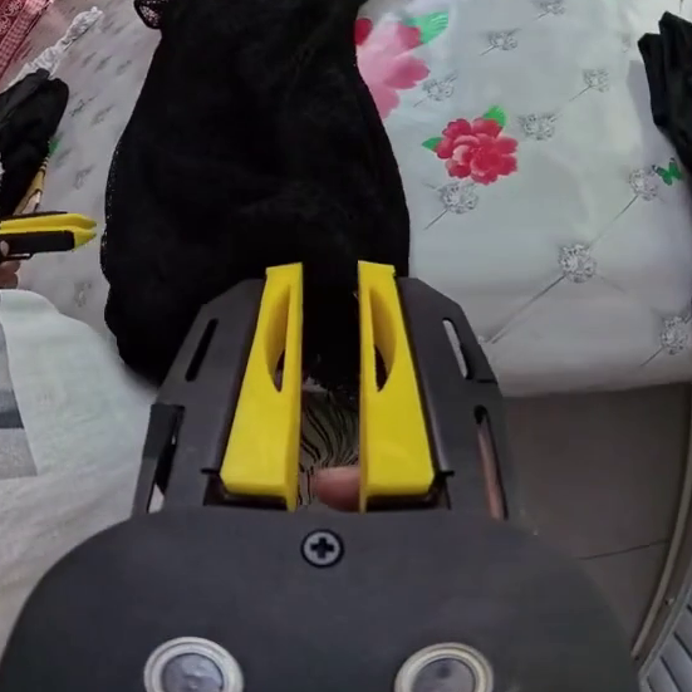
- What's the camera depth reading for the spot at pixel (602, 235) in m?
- 0.279 meters
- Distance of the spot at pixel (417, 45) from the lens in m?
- 0.346 meters
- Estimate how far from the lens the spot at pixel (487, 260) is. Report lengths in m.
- 0.310 meters
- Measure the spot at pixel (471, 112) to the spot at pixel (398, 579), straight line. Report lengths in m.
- 0.420 meters
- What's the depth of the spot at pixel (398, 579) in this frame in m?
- 0.050 meters
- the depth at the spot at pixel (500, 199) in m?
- 0.310 meters
